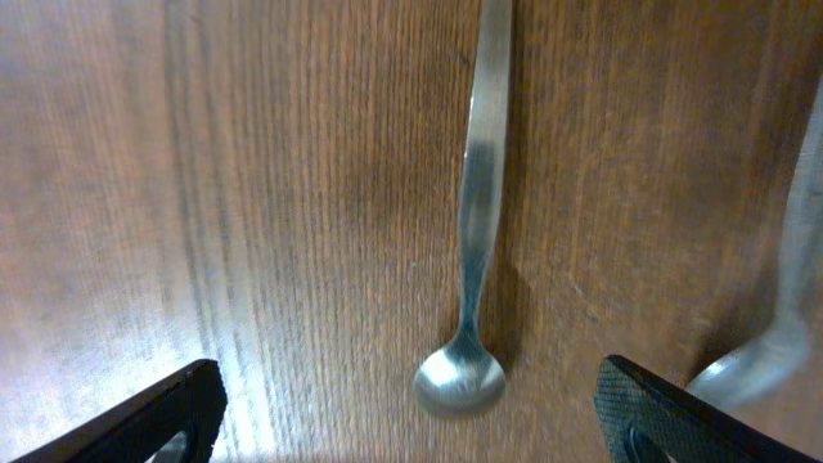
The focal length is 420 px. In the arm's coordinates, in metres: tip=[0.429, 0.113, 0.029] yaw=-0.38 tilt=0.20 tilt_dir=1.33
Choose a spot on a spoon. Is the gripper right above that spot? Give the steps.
Spoon: at (461, 377)
Where the gripper would land: (413, 308)
Offset right in the image: about 0.016 m
Offset up in the image: about -0.022 m
Image right, in the arm's axes = (cos(yaw), sin(yaw)) = (cos(-0.38), sin(-0.38)) = (0.929, -0.371)
Image up, in the arm's axes = (-sin(yaw), cos(yaw)) = (0.371, 0.929)
Move = offset right * image right + offset up * image up = 0.016 * (0.929, -0.371) + (-0.022) * (0.371, 0.929) = (0.007, -0.026) m
Target = tip + move = (0.429, 0.113) + (0.007, -0.026) = (0.436, 0.087) m
Length of the move = sqrt(0.007^2 + (-0.026)^2) = 0.027 m
Lined up (within 0.02 m)? 0.027 >= 0.02, so no
